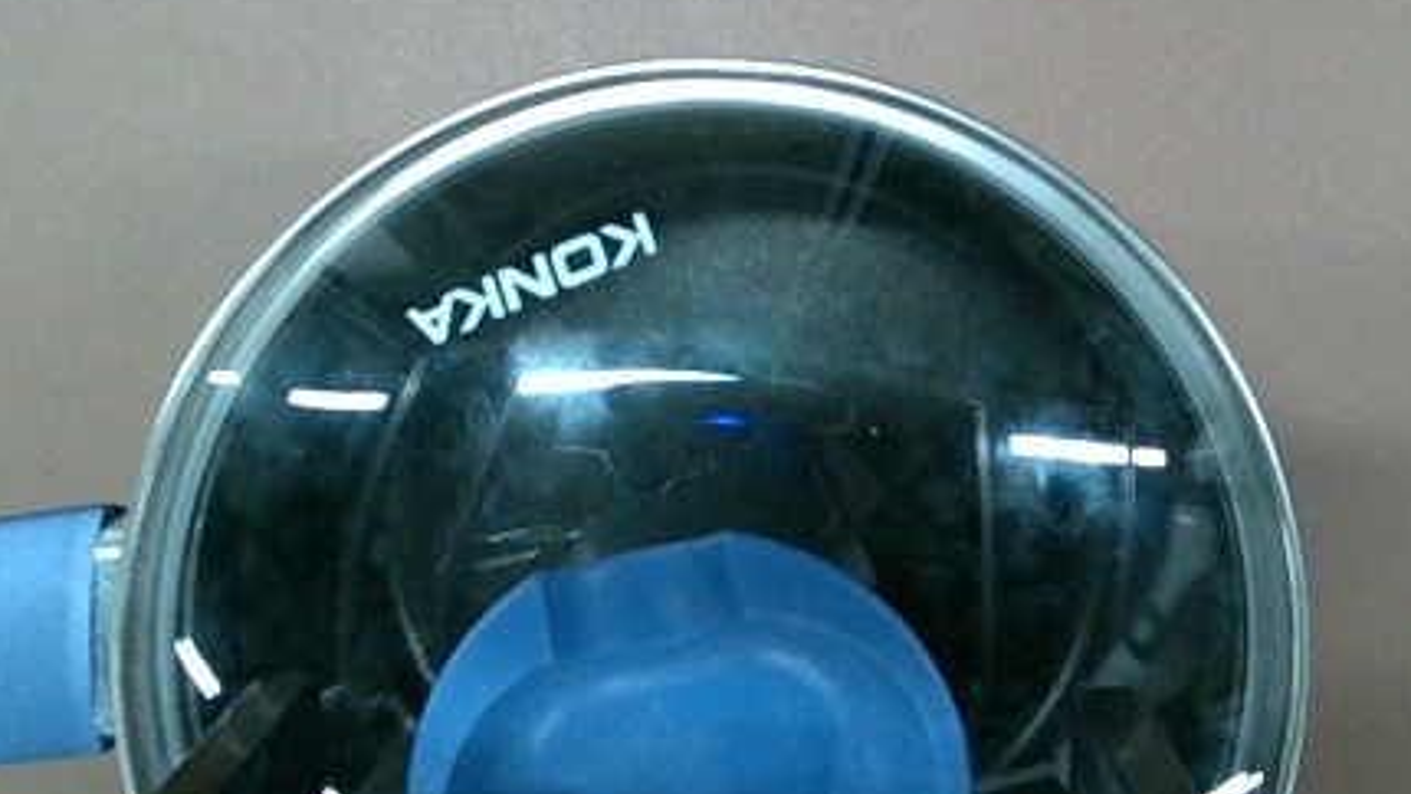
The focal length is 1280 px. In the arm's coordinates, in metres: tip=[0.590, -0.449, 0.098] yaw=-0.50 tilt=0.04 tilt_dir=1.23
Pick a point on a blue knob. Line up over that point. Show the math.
Blue knob: at (700, 772)
Where the gripper would land: (701, 708)
Error right in the image ≈ 0.002 m
Error up in the image ≈ 0.007 m, after correcting for the viewing angle (in raw pixels, the point is below the landing spot)
Image right, in the arm's axes = (cos(yaw), sin(yaw)) = (cos(-0.50), sin(-0.50)) = (0.878, -0.479)
Image up, in the arm's axes = (-sin(yaw), cos(yaw)) = (0.479, 0.878)
Move = error right × image right + error up × image up = 0.002 × (0.878, -0.479) + 0.007 × (0.479, 0.878) = (0.005, 0.005) m
Goal = tip + move = (0.590, -0.449) + (0.005, 0.005) = (0.595, -0.444) m
Length of the move = √(0.005² + 0.005²) = 0.007 m
Lined up before moving (within 0.02 m)? 0.007 < 0.02, so yes
